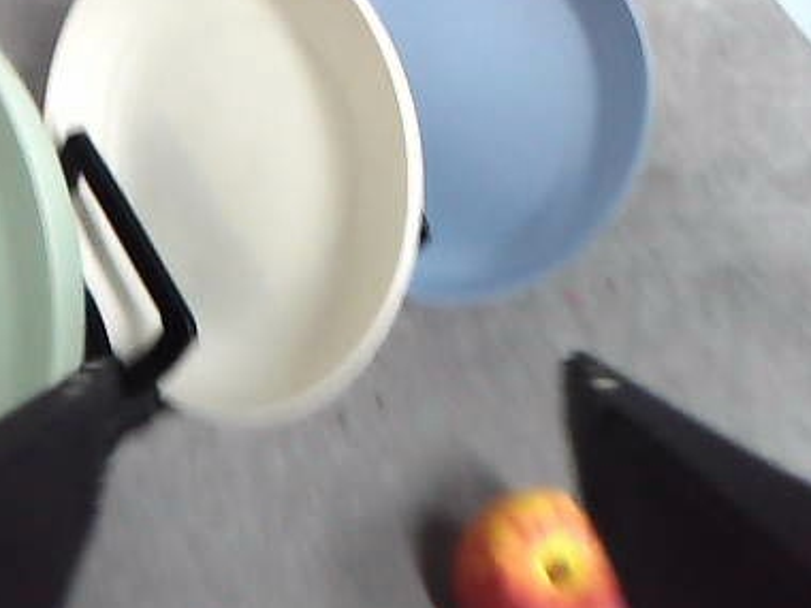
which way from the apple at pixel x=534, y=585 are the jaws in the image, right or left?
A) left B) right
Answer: A
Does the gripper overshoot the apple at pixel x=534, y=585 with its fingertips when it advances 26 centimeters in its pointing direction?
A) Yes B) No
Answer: A
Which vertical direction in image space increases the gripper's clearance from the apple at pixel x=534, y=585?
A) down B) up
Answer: B
